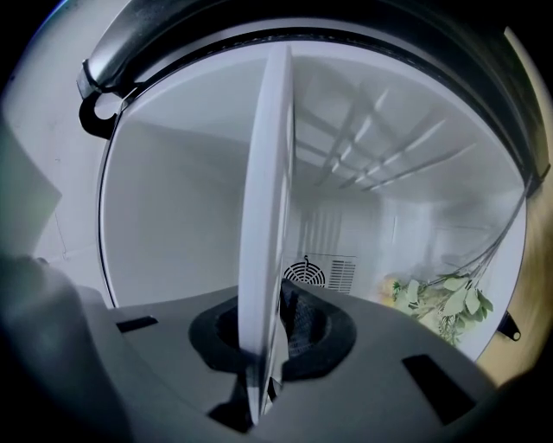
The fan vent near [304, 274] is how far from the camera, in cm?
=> 20.4cm
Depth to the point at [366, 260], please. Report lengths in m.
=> 0.198m
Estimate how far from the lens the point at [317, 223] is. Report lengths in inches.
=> 8.0in
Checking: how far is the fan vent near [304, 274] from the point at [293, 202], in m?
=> 0.119m
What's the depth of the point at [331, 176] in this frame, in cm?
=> 15.7cm
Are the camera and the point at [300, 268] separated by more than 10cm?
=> yes
